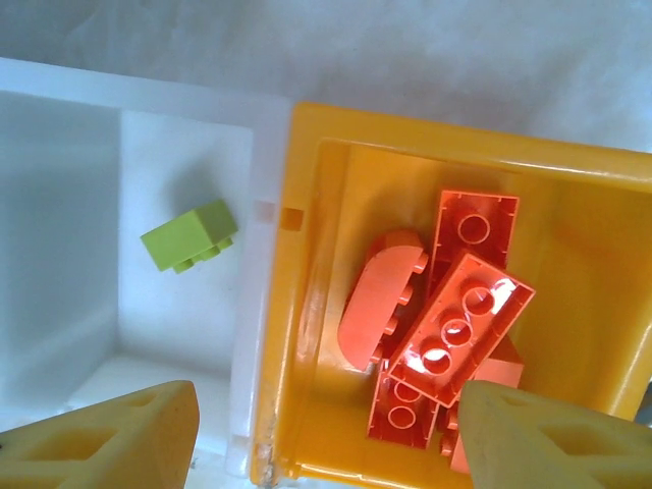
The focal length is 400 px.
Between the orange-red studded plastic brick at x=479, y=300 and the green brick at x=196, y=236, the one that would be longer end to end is the orange-red studded plastic brick.
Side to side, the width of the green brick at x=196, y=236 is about 2.2 cm.
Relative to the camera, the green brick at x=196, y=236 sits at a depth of 18.1 cm.
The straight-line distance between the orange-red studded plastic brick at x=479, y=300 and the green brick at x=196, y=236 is 12.6 cm.
